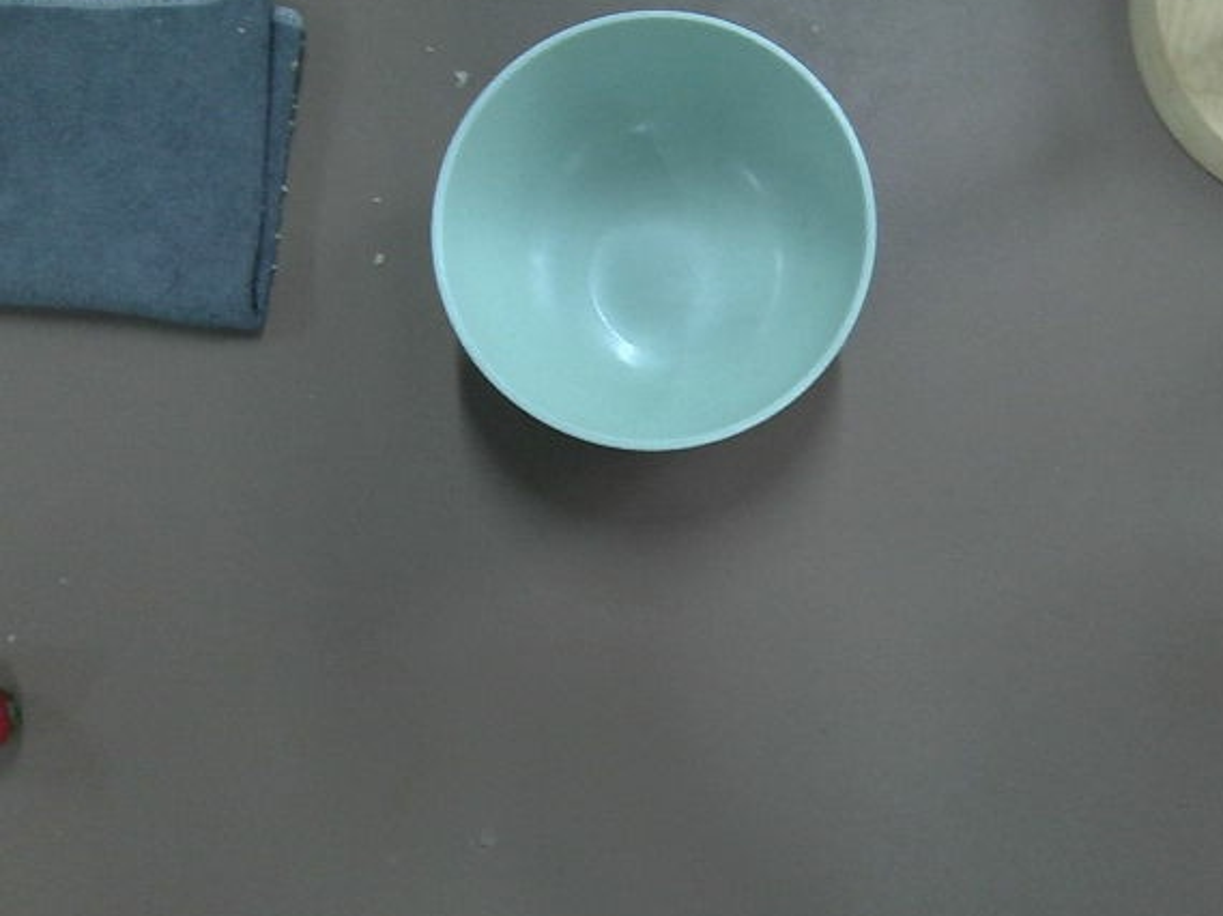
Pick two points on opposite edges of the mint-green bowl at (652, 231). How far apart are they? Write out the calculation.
Physical span ≈ 13.4 cm
Opposite edges: (433, 230), (875, 230)
Span in the image = 875 - 433 = 442 px
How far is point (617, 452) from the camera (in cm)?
35.5
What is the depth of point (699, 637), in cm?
35.1
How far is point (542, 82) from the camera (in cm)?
31.3
